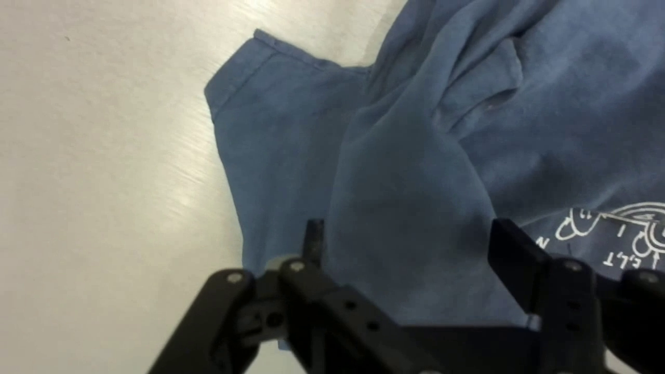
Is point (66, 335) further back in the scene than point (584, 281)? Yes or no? Yes
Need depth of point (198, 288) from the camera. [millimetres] About 281 mm
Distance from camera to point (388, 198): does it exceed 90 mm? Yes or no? Yes
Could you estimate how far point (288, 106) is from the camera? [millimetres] About 216 mm
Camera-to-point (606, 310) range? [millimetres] About 113 mm
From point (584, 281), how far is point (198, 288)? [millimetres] About 247 mm
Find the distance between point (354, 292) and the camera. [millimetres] About 100 mm
